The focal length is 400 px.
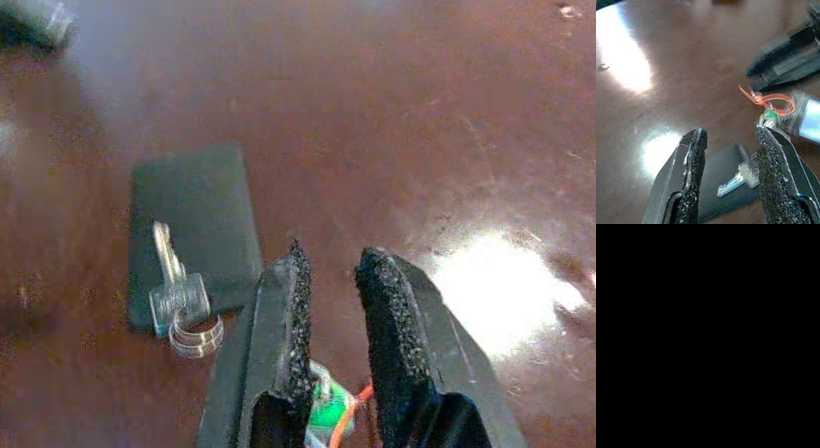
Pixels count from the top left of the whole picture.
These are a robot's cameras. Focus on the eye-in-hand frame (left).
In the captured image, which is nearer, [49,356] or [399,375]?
[399,375]

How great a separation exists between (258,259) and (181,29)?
0.218m

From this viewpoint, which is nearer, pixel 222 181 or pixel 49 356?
pixel 49 356

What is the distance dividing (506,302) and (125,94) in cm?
25.4

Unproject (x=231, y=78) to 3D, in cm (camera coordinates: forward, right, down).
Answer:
(27.0, -4.5, -9.8)

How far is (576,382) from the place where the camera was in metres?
0.145

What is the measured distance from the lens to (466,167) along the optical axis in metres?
0.209

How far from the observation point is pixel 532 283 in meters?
0.169

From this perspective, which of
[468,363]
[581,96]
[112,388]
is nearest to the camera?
[468,363]

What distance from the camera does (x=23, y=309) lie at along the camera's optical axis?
183 mm

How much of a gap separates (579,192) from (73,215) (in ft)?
0.843

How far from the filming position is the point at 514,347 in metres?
0.154

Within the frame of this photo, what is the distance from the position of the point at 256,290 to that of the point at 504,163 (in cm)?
17.6

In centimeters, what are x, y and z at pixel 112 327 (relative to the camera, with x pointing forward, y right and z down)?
(17.4, -8.0, 4.5)

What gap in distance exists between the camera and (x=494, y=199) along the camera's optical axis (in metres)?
0.196

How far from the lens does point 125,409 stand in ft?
0.501

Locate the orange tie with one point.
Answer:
[341, 427]

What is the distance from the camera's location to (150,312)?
0.174 m
